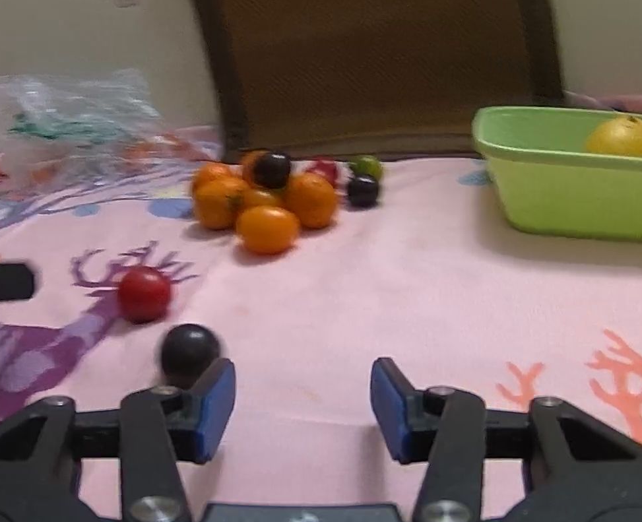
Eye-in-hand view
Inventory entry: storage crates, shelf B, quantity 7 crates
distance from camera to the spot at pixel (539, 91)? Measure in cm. 45.7 cm
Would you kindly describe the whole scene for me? A black two-fingered gripper with blue pads reaches over a pink patterned cloth. A cluster of small orange, red, green and dark round items sits further back, with a red one and a dark one set apart nearer the gripper. A clear plastic bag lies at the left, a green tub holding something yellow is at the right, and a brown mesh-like panel stands behind.
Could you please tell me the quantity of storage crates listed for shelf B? The listed quantity is 7 crates.
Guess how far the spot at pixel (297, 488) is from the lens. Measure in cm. 14.6 cm
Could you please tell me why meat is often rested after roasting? Resting helps the meat hold on to its juices when it is carved.
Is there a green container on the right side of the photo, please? Yes, there is.
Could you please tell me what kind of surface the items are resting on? They are resting on a pink cloth printed with coral and deer-like designs.
